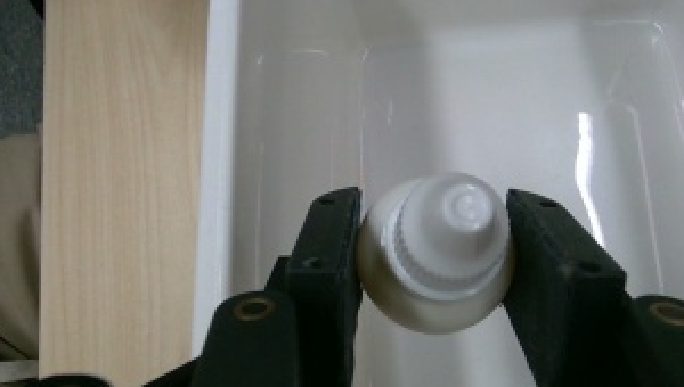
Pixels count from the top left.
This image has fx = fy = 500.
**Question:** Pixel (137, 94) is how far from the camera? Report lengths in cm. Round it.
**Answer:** 27 cm

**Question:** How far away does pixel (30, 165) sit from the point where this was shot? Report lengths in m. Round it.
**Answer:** 0.36 m

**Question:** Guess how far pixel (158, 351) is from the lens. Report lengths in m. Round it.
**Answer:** 0.23 m

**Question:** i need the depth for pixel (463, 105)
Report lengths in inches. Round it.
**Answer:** 9 in

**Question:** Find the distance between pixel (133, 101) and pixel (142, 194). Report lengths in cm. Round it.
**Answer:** 5 cm

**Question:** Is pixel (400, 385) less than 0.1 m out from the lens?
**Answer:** no

